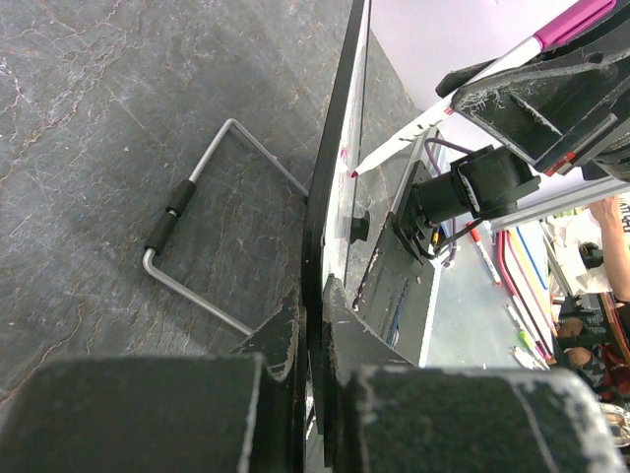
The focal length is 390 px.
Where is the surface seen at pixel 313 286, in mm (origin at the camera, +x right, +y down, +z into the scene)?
(-2, 13, 105)

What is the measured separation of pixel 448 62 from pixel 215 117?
55.1 centimetres

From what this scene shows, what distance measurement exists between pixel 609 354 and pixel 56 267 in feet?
14.355

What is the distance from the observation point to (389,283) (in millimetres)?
434

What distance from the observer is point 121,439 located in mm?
29

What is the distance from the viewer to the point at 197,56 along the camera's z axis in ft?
1.028

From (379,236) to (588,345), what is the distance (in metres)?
3.985

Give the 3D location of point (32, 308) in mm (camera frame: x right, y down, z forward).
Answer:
(-133, 33, 176)

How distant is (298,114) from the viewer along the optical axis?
40.3cm

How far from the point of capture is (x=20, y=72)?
204 millimetres

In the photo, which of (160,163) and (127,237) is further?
(160,163)

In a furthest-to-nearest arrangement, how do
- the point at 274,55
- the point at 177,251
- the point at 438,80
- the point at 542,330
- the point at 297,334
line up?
1. the point at 542,330
2. the point at 438,80
3. the point at 274,55
4. the point at 177,251
5. the point at 297,334

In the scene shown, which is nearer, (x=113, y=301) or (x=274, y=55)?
(x=113, y=301)

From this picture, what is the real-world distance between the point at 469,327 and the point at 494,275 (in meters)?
0.232

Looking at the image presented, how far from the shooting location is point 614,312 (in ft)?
10.510

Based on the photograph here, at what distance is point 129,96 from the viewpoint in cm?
25.1

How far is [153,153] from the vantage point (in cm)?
25.2

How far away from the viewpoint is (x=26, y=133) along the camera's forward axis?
0.646ft

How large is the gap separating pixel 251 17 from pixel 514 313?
2.351 ft

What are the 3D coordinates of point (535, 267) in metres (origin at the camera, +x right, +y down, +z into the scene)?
(0.542, 0.076, 0.971)

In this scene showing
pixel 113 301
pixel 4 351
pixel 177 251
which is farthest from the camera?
pixel 177 251

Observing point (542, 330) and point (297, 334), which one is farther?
point (542, 330)

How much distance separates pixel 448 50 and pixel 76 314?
2.343 feet
